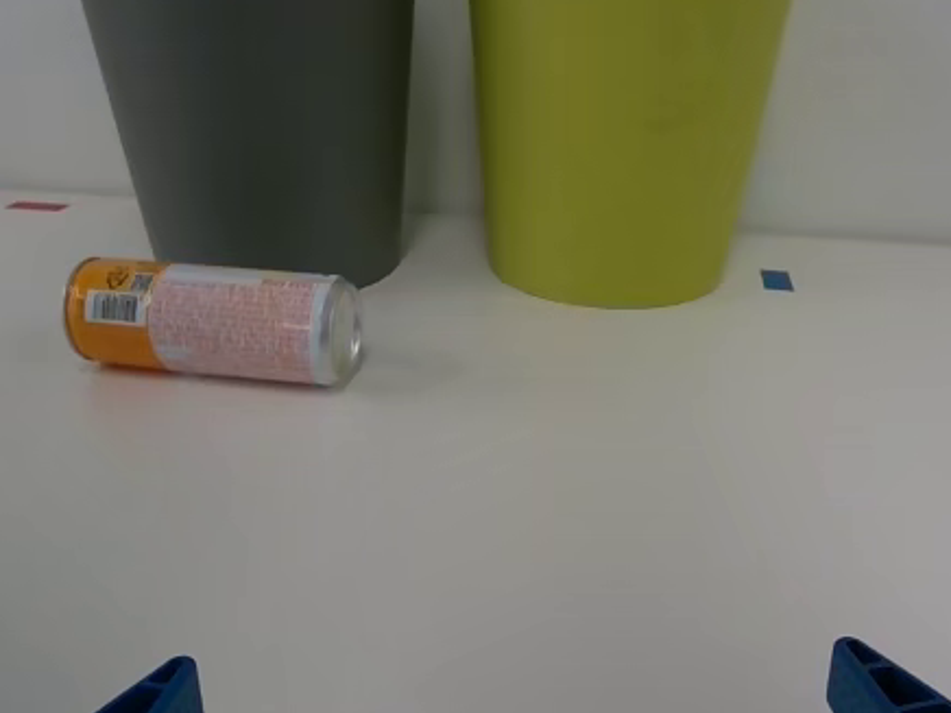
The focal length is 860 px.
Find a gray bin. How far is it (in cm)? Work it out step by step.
Pixel: (245, 53)
Edge pixels: (96, 56), (410, 74)
Apparent span = √((410 − 96)² + (74 − 56)²) = 315 px
Real span ≈ 17.2 cm
Distance from the camera = focal length × real span ÷ apparent span = 860 × 17.2 ÷ 315 = 47.0 cm
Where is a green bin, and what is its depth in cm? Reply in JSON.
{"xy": [631, 77], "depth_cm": 44.3}
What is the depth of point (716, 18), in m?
0.432
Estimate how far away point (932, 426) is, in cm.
40.5
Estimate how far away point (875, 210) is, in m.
0.644
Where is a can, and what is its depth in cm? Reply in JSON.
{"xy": [212, 319], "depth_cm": 39.3}
